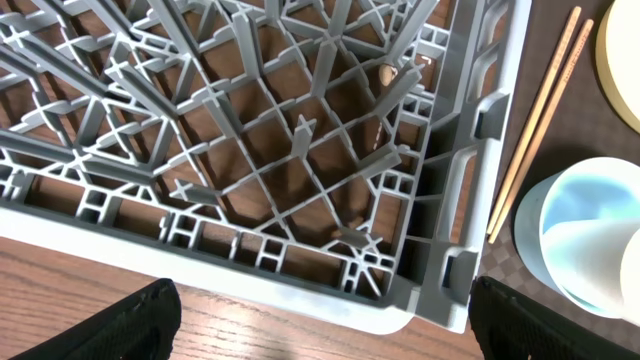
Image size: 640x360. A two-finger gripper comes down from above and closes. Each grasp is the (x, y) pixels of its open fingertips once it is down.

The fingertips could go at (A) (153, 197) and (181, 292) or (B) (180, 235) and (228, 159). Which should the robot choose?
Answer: B

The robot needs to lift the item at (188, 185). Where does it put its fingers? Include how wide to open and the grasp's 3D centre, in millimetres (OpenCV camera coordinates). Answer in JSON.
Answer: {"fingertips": [[175, 202], [222, 182]], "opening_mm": 30, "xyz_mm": [-76, 7, 198]}

